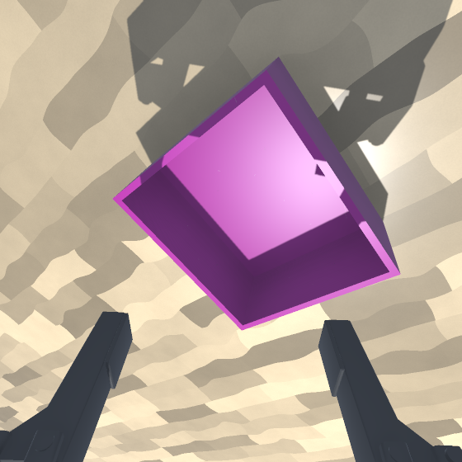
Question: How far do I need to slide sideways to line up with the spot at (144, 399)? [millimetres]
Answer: Best guess: 112 millimetres left.

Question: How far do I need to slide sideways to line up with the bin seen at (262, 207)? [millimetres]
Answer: Best guess: 22 millimetres right.

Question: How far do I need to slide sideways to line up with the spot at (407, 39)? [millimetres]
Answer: Best guess: 83 millimetres right.

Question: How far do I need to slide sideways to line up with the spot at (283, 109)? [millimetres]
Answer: Best guess: 23 millimetres right.

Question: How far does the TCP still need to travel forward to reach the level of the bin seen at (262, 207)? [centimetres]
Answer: Roughly 9.8 centimetres.

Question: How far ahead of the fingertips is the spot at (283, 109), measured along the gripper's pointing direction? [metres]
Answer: The spot at (283, 109): 0.044 metres.

